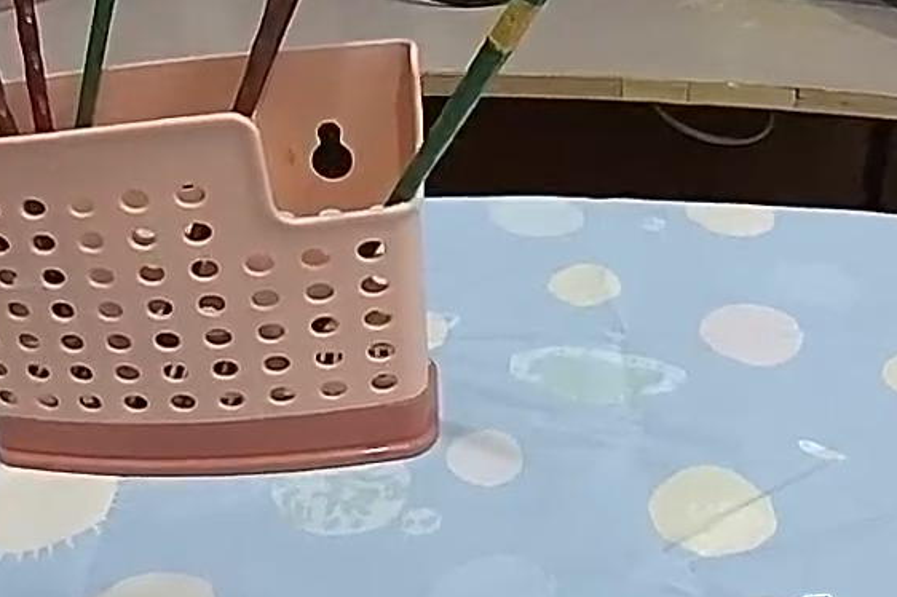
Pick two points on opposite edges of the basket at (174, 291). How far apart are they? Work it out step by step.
True span ~ 16.2 cm
Edge pixels: (153, 62), (191, 474)
Span in the image = sqrt((191 - 153)**2 + (474 - 62)**2) = 414 px
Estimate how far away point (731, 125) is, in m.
0.679
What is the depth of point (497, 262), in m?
0.494
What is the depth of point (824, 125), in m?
0.694
